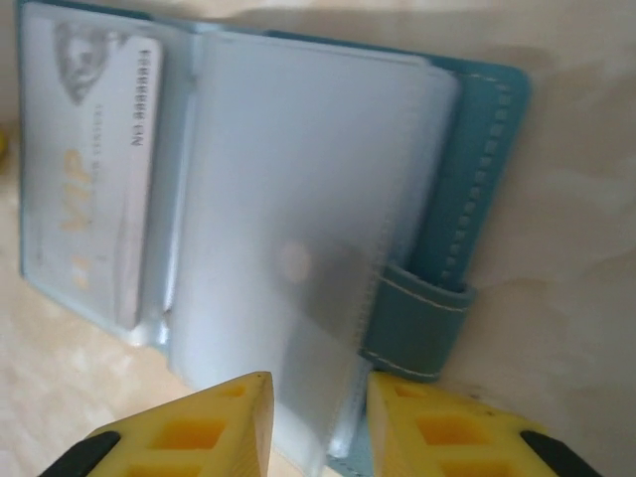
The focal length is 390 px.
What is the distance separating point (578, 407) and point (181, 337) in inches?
4.02

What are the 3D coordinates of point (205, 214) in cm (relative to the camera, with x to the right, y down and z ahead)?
(-3.0, -0.8, 10.3)

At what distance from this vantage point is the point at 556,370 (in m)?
0.080

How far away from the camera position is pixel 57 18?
113 millimetres

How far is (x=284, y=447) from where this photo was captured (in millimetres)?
106

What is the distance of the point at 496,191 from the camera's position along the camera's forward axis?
79 mm

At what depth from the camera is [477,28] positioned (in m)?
0.075

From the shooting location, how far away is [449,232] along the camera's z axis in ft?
0.267

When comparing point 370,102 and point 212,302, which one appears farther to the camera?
point 212,302

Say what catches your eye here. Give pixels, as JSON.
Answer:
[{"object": "clear page", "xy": [298, 180]}]

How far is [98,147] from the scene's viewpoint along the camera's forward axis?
11.4 centimetres

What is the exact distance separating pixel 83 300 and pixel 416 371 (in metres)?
0.111

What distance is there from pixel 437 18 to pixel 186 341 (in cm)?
10.5

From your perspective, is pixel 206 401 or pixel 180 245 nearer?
pixel 206 401

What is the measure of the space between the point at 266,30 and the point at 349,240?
2.25 inches

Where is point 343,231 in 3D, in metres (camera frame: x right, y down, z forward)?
(0.005, -0.003, 0.084)

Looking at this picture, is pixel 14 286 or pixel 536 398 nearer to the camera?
pixel 536 398

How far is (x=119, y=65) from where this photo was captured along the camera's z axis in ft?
0.343
